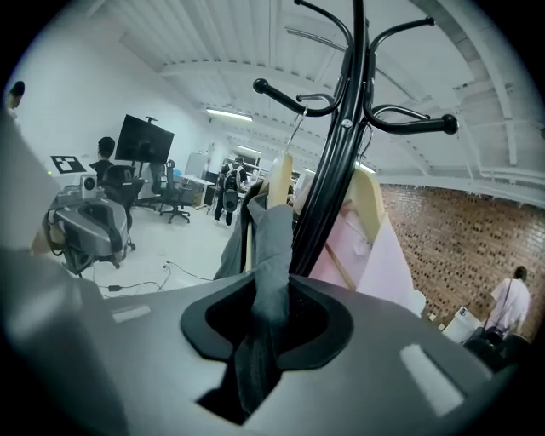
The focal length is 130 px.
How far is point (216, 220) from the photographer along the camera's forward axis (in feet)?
9.779

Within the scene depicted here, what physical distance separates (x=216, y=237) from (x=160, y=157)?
203.3cm

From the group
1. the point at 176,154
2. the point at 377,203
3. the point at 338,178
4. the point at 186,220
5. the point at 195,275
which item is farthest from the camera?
the point at 176,154

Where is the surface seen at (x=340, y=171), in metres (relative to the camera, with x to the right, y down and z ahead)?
(0.080, -0.049, 0.138)

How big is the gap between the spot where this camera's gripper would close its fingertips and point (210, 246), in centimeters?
216.7

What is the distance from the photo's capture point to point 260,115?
9.402ft

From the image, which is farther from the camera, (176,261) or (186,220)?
(186,220)

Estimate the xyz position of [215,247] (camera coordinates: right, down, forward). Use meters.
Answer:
(-0.933, 0.565, 1.981)

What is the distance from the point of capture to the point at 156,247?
1.382 meters

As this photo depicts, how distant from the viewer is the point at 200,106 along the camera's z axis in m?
2.731

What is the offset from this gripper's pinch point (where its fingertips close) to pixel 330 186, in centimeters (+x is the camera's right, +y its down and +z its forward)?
(7.6, -8.4, 3.6)

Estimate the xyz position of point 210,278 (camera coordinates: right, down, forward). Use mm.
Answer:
(-740, 780, 1360)

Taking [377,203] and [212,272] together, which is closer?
[377,203]

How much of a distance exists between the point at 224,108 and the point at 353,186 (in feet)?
13.749

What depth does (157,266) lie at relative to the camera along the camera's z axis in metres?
1.130

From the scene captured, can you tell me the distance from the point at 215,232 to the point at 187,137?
290.1 cm

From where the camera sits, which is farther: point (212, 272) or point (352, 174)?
point (212, 272)

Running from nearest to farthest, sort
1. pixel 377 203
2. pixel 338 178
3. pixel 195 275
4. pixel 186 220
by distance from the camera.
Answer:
pixel 377 203, pixel 338 178, pixel 195 275, pixel 186 220

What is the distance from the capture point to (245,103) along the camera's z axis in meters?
2.428

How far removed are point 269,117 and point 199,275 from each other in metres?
3.614

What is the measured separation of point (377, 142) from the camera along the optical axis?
6.650 feet

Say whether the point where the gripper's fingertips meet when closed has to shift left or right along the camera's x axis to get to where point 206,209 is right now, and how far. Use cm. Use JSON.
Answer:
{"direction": "left", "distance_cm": 191.0}

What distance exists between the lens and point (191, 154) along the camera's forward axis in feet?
11.025

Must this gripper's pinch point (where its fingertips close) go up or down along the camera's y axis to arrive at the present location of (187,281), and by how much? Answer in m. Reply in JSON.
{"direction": "down", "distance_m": 0.700}

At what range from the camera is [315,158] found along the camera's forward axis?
4251mm

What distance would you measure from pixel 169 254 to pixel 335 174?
2015 millimetres

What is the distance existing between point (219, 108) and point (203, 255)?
12.414 feet
